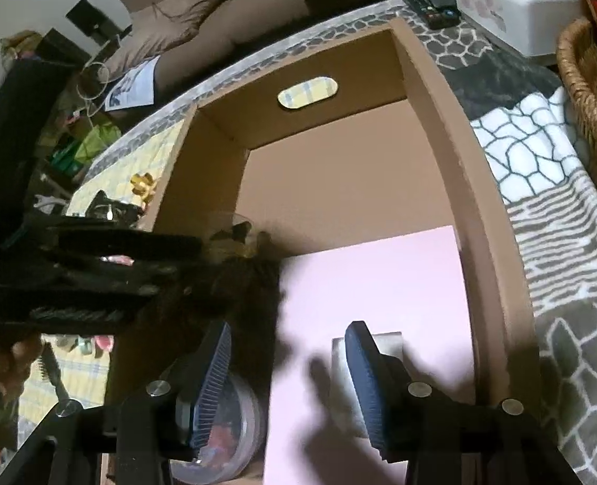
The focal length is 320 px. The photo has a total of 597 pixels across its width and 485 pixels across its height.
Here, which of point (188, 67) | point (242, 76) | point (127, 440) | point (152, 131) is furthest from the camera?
point (188, 67)

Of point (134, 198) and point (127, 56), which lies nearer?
point (134, 198)

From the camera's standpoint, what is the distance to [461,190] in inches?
6.31

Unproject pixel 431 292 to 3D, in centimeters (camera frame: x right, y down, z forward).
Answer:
(7.1, 2.6, 16.2)

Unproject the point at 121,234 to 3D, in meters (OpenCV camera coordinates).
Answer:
(-0.109, -0.005, 0.180)

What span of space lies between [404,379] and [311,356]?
4.05 inches

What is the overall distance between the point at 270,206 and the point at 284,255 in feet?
0.201

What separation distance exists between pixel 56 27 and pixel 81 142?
2.856ft

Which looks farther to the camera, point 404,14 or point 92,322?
point 404,14

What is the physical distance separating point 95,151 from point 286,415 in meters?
1.553

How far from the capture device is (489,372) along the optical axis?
0.118 meters

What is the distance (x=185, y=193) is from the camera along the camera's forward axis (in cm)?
27.1

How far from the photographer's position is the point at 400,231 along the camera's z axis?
235mm

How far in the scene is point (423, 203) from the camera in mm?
236

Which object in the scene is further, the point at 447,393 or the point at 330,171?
the point at 330,171

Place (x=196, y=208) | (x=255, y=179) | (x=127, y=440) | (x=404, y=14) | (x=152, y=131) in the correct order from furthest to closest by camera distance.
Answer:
(x=152, y=131)
(x=404, y=14)
(x=255, y=179)
(x=196, y=208)
(x=127, y=440)

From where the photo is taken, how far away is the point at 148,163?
1.636ft

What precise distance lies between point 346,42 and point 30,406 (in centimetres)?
69.5

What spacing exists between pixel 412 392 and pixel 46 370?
554mm

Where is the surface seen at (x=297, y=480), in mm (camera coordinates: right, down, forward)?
(1, 128, 141)

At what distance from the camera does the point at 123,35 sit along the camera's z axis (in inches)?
45.34

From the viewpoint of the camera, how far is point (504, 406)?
63 millimetres

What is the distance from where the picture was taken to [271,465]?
0.497 ft
